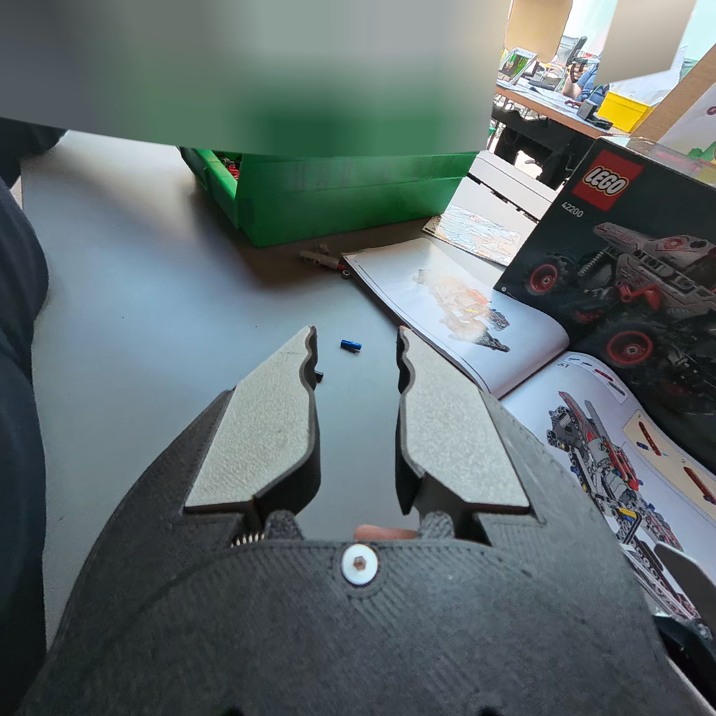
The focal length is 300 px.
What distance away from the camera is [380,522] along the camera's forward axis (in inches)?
6.35

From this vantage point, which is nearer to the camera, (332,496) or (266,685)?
(266,685)

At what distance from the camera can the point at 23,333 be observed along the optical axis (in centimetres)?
17.4

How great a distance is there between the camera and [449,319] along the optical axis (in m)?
0.259

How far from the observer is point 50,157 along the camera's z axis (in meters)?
0.308

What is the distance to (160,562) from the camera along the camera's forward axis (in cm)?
5.3

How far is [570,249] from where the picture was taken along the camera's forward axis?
245 mm

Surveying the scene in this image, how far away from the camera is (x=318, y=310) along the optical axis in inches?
9.83

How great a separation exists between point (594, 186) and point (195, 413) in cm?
31.4

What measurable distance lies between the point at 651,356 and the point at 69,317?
16.42 inches

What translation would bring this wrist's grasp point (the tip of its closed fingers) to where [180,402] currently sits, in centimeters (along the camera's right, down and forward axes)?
(-10.6, 4.1, 2.7)

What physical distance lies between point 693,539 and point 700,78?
1.266 feet

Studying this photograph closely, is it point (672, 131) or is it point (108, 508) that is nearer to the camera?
point (108, 508)

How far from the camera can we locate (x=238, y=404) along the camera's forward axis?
0.289 feet

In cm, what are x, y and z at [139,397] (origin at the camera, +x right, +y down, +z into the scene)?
(-12.9, 2.3, 17.7)

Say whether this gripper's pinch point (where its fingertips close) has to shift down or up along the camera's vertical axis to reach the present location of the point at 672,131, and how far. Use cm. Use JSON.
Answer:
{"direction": "up", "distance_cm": 19.7}

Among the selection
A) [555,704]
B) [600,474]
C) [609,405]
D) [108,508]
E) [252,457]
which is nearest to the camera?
[555,704]

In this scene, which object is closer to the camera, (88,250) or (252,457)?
(252,457)

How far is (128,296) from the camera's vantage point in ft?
0.723

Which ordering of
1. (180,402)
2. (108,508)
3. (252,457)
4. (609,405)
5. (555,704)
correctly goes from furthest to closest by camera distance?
(609,405)
(180,402)
(108,508)
(252,457)
(555,704)

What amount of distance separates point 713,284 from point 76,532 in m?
0.378

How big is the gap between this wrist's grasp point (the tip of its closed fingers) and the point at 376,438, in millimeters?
76

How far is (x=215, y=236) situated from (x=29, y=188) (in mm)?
167

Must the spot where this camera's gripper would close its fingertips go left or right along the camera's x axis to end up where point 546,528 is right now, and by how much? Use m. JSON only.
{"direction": "right", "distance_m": 0.037}

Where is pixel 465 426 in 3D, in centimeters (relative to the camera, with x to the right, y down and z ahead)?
(2.9, 1.9, 8.2)

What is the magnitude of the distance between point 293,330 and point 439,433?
174 mm

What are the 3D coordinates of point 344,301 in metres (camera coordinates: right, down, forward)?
(-0.012, -0.050, 0.264)
